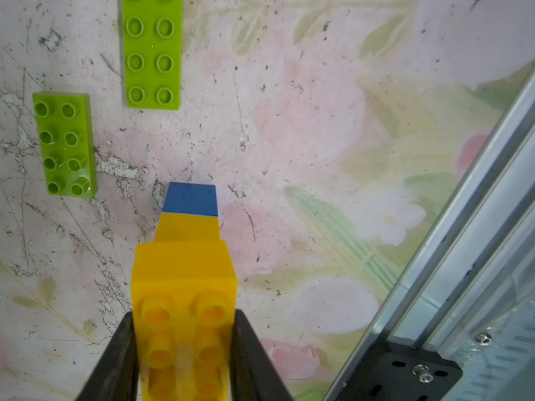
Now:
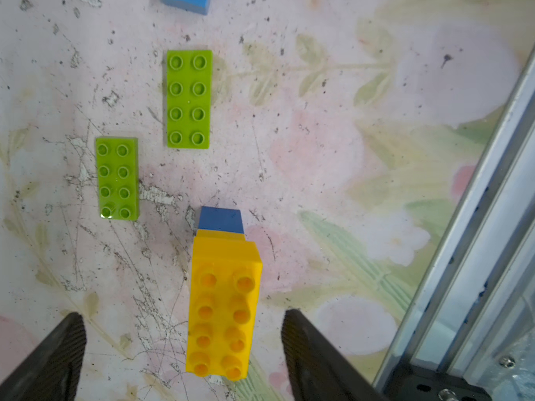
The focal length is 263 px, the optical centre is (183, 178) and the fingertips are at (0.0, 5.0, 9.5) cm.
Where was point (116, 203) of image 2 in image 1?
[65, 177]
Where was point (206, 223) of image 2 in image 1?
[173, 205]
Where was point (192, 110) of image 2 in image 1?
[157, 58]
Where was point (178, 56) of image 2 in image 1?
out of view
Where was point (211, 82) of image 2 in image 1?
[182, 21]
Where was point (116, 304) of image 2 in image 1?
[76, 290]
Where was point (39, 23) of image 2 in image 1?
out of view
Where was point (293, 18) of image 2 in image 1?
out of view
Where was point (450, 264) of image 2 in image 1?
[442, 243]
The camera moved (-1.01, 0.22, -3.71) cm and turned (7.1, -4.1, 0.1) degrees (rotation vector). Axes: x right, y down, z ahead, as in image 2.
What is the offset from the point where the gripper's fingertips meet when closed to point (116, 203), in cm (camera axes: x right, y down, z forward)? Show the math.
Match in image 1: (65, 177)
Lens distortion: small
With the camera's turn undone = (65, 177) rotated by (-7.1, 4.1, -0.1) degrees = (86, 209)
Shift in x = 86 - 116 = -30 px
Pixels from centre = 86 - 183 = -97 px
Depth = (focal length × move right - pixels from centre × move ahead) / shift = (263 × (-1.01) - (-97) × (-3.71)) / (-30) = (-265.63 - 359.87) / (-30) = -625.5 / (-30) = 20.9 cm
Right of the camera ≈ -5.4 cm
Down from the camera ≈ 1.8 cm
From the fingertips = (right, down, depth) - fingertips = (-5.4, 1.8, 20.9) - (0.0, 5.0, 9.5) = (-5.4, -3.2, 11.4) cm
If I closed now, would that point be between the fingertips? no
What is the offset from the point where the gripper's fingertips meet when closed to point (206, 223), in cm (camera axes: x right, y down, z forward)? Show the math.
Match in image 1: (173, 205)
Lens distortion: small, but non-square pixels can throw off triangulation
Estimated depth ≈ 18.7 cm
Right of the camera ≈ 1.6 cm
Down from the camera ≈ 3.0 cm
From the fingertips = (right, down, depth) - fingertips = (1.6, 3.0, 18.7) - (0.0, 5.0, 9.5) = (1.6, -2.0, 9.2) cm
If I closed now, would that point be between the fingertips? no
